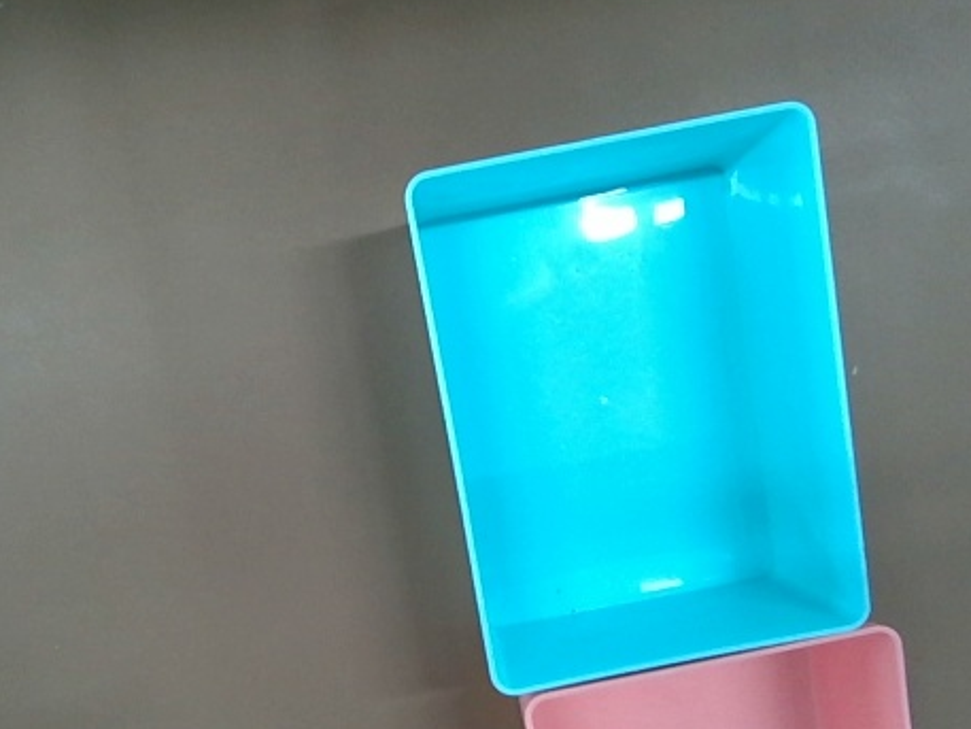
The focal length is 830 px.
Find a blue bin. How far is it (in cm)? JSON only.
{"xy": [627, 290], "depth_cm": 58.1}
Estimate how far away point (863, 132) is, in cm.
57.0
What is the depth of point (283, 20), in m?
0.558
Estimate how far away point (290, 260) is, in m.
0.578
